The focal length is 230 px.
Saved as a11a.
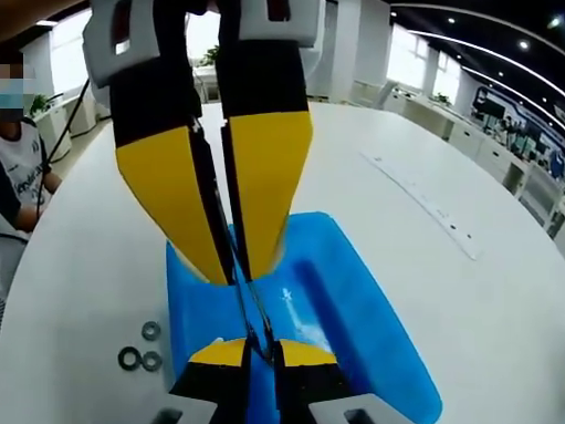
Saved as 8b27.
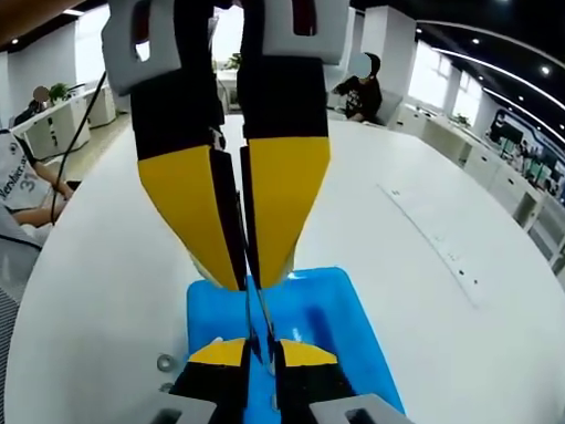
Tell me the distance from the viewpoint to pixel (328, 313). Looks like 0.185 m.
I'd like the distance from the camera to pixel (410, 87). Looks like 3.640 m.
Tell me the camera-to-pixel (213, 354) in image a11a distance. 0.079 m, roughly.
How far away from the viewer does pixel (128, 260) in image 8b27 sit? Its depth is about 0.213 m.
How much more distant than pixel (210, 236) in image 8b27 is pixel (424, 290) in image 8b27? Estimated 0.174 m.
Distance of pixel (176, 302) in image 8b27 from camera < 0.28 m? Yes
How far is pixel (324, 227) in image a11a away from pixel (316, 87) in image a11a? Around 4.534 m.
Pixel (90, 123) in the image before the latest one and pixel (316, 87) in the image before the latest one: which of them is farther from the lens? Pixel (316, 87) in the image before the latest one.
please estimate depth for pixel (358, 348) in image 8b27 Maybe 0.141 m.
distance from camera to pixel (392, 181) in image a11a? Somewhere near 0.361 m.
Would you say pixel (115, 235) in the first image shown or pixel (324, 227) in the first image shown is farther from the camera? I'd go with pixel (115, 235) in the first image shown.
